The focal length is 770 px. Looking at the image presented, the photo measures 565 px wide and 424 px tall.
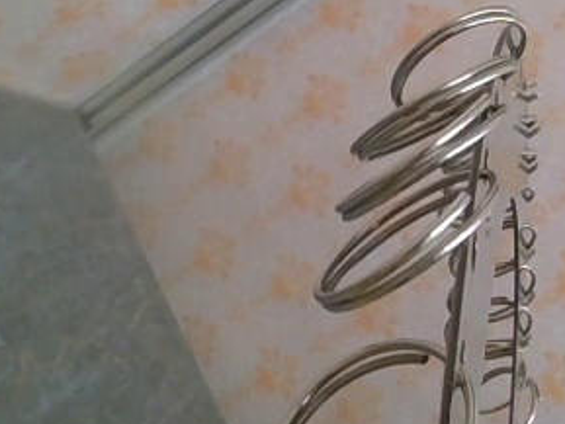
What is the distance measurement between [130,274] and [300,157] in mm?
201

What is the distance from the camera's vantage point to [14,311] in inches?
23.14

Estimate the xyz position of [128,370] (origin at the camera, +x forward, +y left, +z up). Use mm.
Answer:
(654, 124, -130)

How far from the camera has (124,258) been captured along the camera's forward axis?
29.23 inches

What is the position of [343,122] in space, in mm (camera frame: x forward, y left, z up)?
(776, -62, 90)

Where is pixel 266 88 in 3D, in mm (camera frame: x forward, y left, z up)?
(814, 14, 128)

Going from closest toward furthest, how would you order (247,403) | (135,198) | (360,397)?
(360,397) → (247,403) → (135,198)

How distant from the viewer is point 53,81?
0.81m

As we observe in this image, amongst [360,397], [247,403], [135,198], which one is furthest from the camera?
[135,198]

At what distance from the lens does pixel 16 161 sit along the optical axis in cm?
69.5

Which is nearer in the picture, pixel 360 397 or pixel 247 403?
pixel 360 397

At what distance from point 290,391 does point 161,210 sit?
24.1cm

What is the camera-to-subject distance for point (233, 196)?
82.1 centimetres

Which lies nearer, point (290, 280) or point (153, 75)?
point (290, 280)

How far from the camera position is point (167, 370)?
697 mm

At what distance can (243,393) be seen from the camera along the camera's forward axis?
2.608 feet

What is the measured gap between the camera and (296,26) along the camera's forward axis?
2.639 ft

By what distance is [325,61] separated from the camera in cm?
78.8

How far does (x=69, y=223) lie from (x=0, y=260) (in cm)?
10.3

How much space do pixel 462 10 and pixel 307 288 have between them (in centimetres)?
31.3

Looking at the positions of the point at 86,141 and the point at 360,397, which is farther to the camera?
the point at 86,141

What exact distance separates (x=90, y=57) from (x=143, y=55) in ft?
0.19

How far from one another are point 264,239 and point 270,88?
0.16 meters
